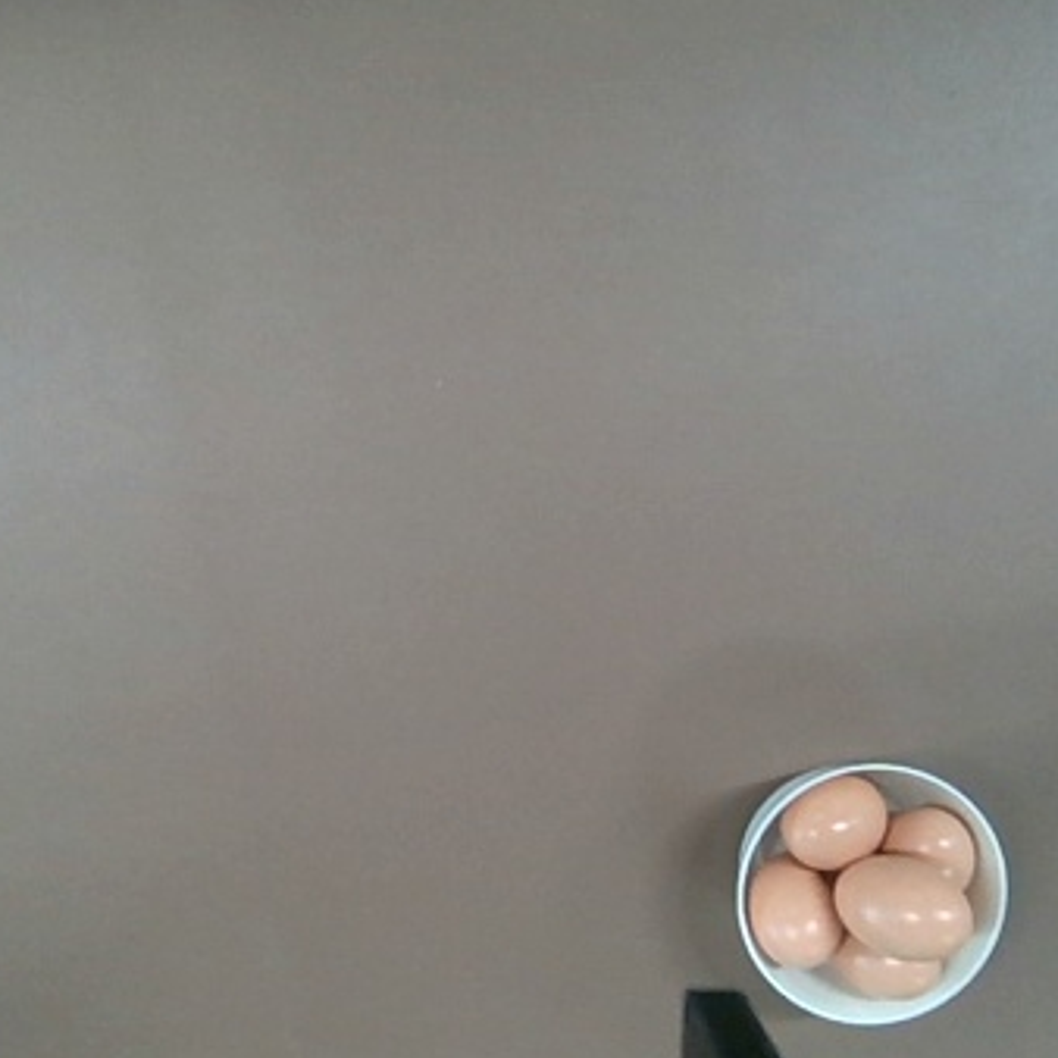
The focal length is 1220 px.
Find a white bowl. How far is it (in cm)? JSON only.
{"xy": [906, 787], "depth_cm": 54.2}
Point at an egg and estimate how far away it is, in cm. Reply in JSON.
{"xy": [899, 906], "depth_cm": 50.3}
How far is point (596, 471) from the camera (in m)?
0.559
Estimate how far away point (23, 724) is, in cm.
57.7
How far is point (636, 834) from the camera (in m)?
0.572
